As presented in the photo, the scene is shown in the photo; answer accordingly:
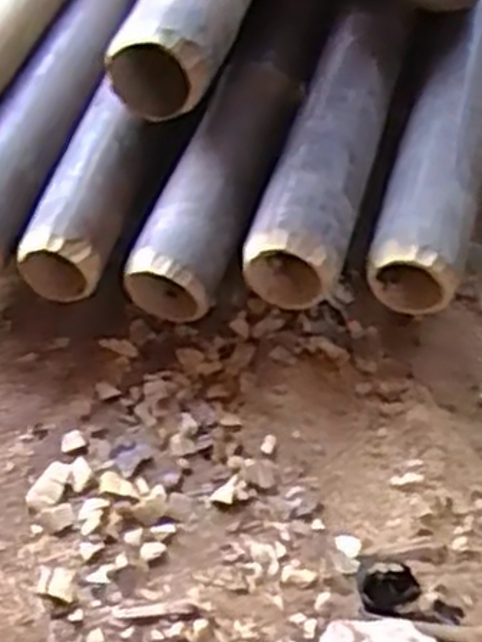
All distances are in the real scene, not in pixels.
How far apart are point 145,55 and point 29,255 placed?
17.7 centimetres

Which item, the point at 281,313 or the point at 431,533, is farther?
the point at 281,313

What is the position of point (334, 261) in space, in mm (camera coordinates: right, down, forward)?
(65, -42, 681)

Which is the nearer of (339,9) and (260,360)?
(260,360)

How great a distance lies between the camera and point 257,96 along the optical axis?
79.6 cm

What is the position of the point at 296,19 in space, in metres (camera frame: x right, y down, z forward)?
(0.049, -0.266, 0.846)

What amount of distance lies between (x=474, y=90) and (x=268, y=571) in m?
0.41

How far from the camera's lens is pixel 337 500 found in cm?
67.1

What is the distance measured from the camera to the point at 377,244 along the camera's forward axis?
0.70m

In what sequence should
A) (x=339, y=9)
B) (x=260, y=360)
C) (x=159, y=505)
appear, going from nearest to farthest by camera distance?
(x=159, y=505) → (x=260, y=360) → (x=339, y=9)

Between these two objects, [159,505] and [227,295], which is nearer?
[159,505]

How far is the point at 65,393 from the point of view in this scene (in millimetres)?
695

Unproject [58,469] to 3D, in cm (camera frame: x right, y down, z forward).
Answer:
(-12.3, 9.9, 66.1)

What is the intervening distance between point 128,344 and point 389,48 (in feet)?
1.07

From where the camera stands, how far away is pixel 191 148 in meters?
0.74

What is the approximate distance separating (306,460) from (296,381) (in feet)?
0.20

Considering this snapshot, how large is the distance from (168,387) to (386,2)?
0.37 metres

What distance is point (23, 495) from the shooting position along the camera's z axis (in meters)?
0.65

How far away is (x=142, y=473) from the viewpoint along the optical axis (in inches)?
26.29

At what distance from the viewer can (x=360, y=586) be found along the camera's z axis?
63.4 cm

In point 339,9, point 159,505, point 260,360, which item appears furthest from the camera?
point 339,9

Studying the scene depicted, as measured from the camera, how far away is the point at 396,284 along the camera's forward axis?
710 millimetres

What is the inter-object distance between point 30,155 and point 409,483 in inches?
14.15
